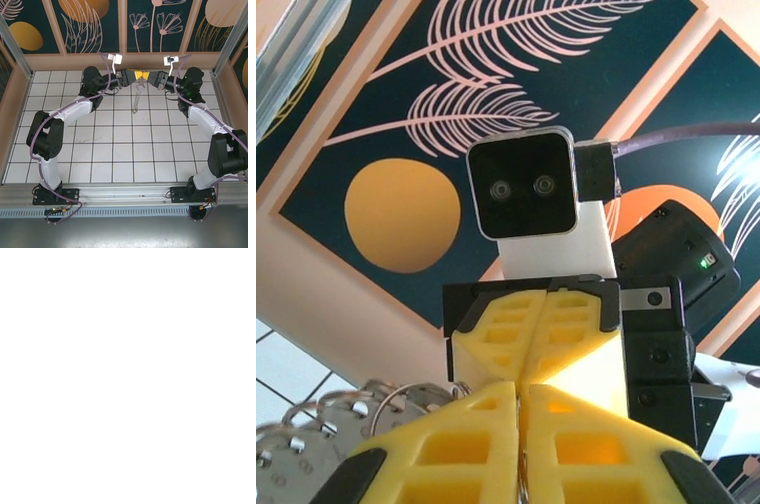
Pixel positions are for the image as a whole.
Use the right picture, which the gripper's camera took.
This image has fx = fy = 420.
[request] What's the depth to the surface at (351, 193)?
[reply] 636 mm
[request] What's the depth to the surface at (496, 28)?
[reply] 581 mm
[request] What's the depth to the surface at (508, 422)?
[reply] 73 mm
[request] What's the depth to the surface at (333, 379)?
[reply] 587 mm
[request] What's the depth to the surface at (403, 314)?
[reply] 667 mm
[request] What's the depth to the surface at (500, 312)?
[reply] 142 mm
